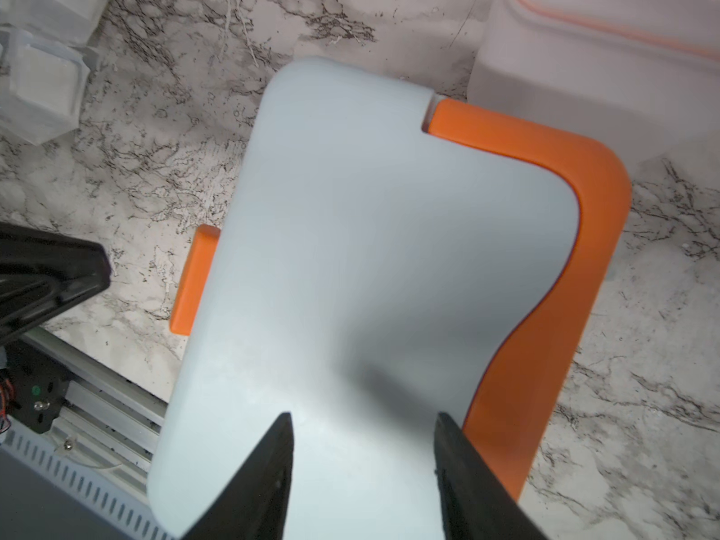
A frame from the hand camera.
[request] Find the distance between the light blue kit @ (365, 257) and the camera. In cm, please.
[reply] 12.0 cm
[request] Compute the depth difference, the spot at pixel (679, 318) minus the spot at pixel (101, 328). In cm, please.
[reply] -9.5 cm
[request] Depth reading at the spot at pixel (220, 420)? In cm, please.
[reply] 13.4 cm
